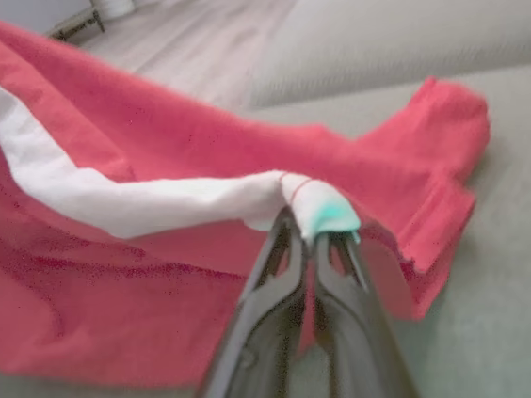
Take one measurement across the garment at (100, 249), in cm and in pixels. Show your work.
Physical span: about 12.5 cm
Opposite edges: (74, 380), (136, 77)
Apparent span = sqrt((136 - 74)^2 + (380 - 77)^2) = 309 px
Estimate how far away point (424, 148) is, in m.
0.23
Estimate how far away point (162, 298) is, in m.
0.19
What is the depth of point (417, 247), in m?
0.18
